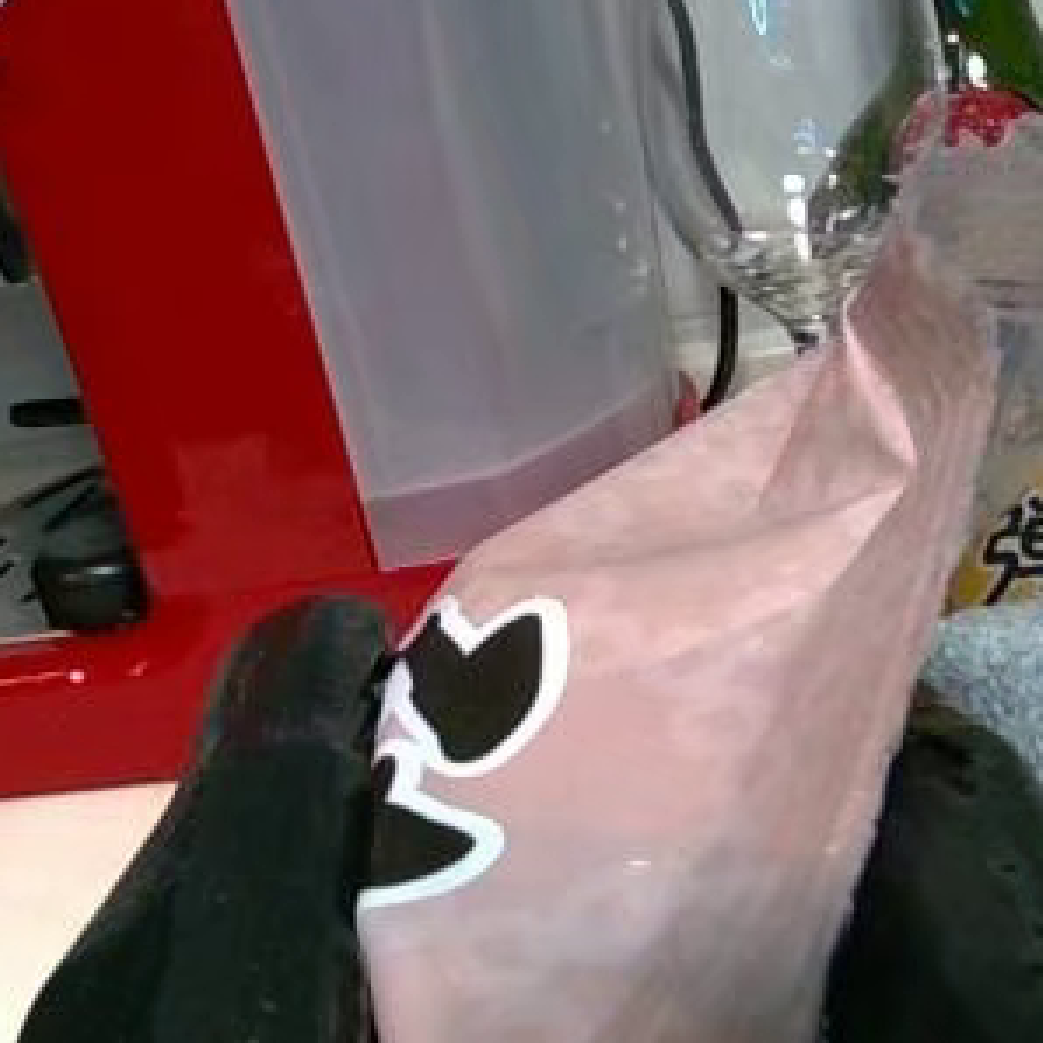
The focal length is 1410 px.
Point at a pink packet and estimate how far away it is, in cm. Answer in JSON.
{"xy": [645, 705], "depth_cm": 6.9}
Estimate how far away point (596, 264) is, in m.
0.35
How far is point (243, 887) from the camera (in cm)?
6.4
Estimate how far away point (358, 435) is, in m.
0.34
